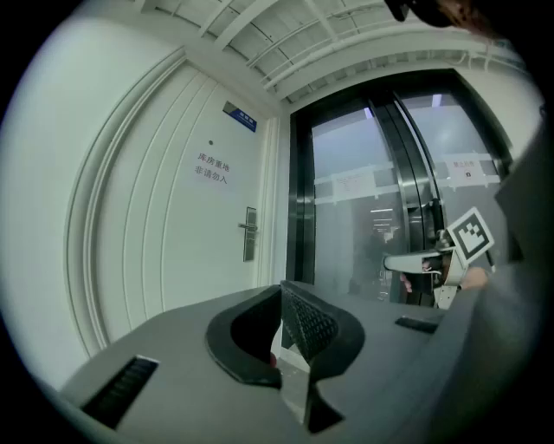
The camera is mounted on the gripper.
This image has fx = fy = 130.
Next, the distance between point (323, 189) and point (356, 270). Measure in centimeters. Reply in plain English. Point (323, 189) and point (356, 270) are 69 cm apart.
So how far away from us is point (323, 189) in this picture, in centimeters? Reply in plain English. Measured from the camera, point (323, 189) is 106 cm away.
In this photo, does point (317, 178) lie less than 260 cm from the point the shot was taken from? Yes
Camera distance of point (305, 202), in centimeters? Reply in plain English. The estimated depth of point (305, 202) from the camera is 114 cm.
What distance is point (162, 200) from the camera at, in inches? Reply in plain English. Relative to the camera, point (162, 200) sits at a depth of 17 in.
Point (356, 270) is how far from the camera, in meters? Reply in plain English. The range from the camera to point (356, 270) is 0.80 m.
